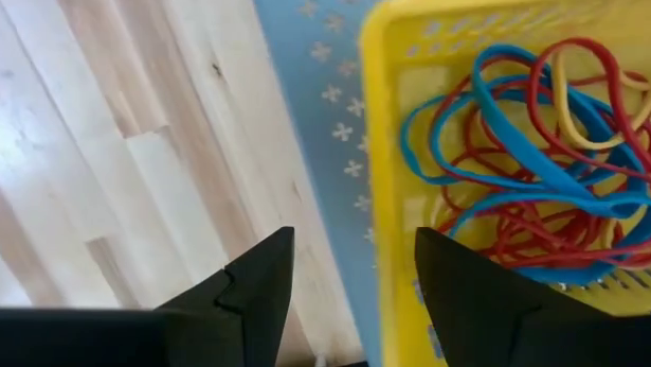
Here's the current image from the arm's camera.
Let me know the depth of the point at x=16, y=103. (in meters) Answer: Approx. 0.294 m.
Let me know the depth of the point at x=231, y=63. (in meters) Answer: Approx. 0.280 m.
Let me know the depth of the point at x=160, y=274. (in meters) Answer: Approx. 0.340 m.
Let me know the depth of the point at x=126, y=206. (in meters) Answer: Approx. 0.320 m.
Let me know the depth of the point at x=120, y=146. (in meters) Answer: Approx. 0.303 m.
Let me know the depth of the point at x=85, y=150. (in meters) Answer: Approx. 0.305 m.
